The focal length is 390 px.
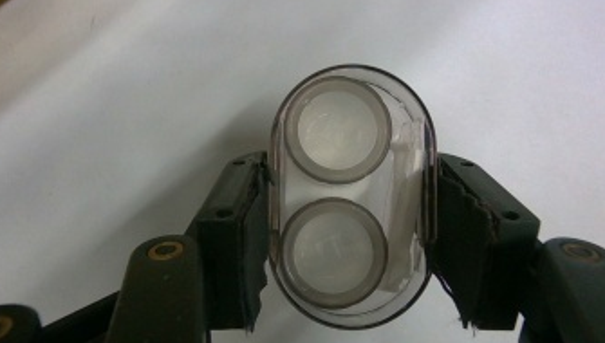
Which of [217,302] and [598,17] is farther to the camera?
[598,17]

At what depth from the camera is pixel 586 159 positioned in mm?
151

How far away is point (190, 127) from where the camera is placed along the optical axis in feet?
0.477

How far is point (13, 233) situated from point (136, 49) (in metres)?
0.078

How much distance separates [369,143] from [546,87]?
0.376 ft

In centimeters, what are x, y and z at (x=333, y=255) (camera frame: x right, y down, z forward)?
(0.7, 1.8, 8.3)

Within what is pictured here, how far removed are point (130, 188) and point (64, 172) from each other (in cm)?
2.4

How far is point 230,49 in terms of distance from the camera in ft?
0.495

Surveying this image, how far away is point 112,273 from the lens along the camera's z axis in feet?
0.446

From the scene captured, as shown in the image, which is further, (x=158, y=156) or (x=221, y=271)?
(x=158, y=156)

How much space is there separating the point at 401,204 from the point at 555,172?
102 mm

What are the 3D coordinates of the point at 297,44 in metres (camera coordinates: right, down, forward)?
(-0.002, -0.049, 0.152)

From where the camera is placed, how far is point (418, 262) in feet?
0.281

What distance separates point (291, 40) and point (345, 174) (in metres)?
0.088

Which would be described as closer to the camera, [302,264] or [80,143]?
[302,264]

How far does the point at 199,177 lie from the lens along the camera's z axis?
143 mm

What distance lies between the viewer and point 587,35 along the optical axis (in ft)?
0.523

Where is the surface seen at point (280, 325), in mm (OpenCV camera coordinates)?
(-7, 54, 136)

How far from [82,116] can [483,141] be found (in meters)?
0.151

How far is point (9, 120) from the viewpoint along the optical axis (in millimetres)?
143

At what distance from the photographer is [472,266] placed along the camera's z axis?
7.4 centimetres
